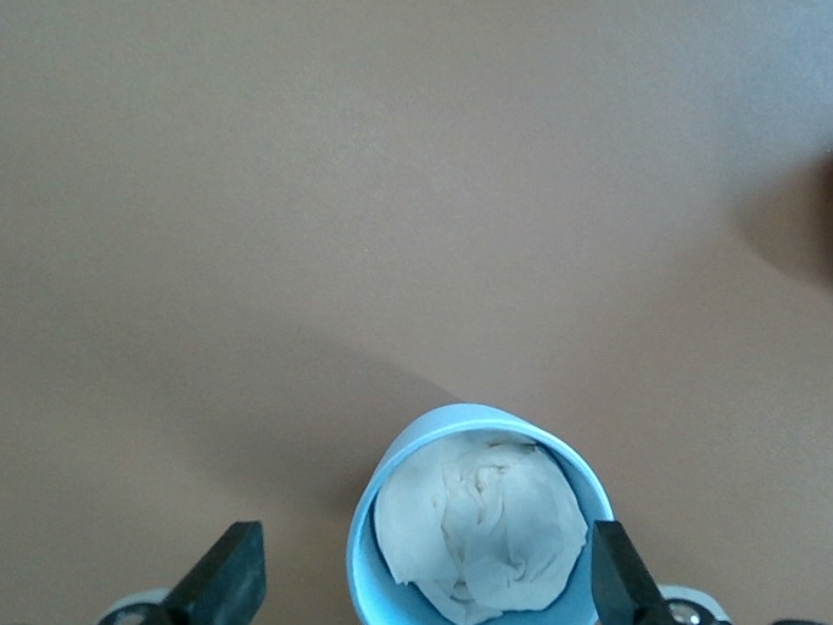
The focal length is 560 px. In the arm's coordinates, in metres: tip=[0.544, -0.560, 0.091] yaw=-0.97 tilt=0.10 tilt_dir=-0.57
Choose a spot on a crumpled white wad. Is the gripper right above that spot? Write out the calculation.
Crumpled white wad: pixel (481, 533)
Where the gripper would land: (427, 506)
Error right in the image ~ 0.018 m
Error up in the image ~ -0.010 m
Image right, in the arm's axes = (cos(yaw), sin(yaw)) = (cos(-0.97), sin(-0.97)) = (0.565, -0.825)
Image up, in the arm's axes = (-sin(yaw), cos(yaw)) = (0.825, 0.565)
Move = error right * image right + error up * image up = 0.018 * (0.565, -0.825) + (-0.010) * (0.825, 0.565) = (0.002, -0.020) m
Goal = tip + move = (0.544, -0.560) + (0.002, -0.020) = (0.546, -0.580) m
Distance to move = sqrt(0.002**2 + (-0.020)**2) = 0.02010 m
Lined up (within 0.02 m)? 0.02010 >= 0.02, so no
